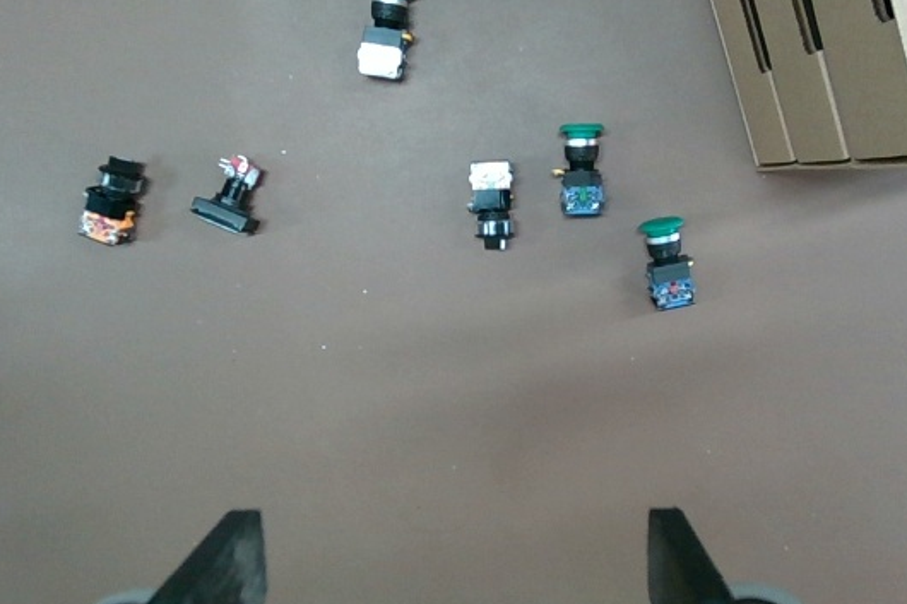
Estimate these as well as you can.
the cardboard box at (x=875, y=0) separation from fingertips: 34cm
